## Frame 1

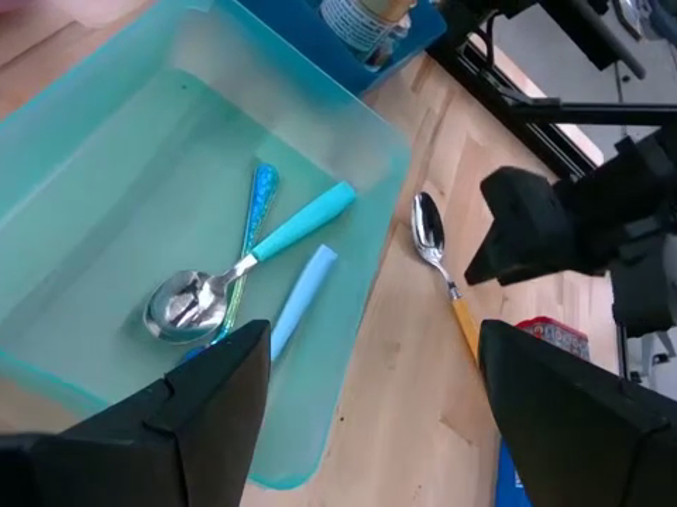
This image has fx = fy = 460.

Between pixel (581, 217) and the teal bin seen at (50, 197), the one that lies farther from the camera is pixel (581, 217).
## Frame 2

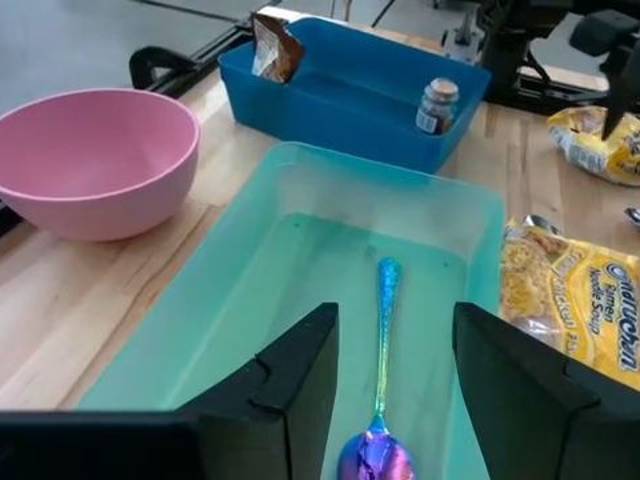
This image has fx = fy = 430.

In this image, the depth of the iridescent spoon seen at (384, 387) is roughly 28 centimeters.
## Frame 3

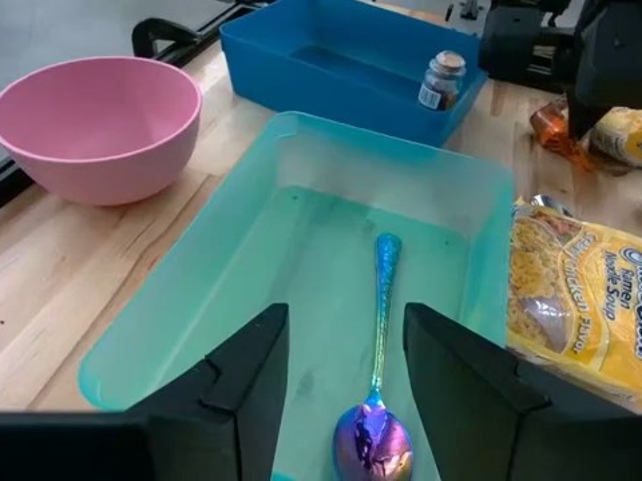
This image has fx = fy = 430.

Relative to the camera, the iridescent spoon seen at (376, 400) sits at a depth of 25 centimeters.
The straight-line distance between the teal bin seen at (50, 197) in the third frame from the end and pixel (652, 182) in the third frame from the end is 34 centimeters.
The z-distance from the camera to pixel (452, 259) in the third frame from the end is 42 centimeters.
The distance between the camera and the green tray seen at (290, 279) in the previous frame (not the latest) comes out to 34 centimeters.
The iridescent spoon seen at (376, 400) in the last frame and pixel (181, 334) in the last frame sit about 13 centimeters from each other.
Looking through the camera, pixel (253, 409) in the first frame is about 9 centimeters away.
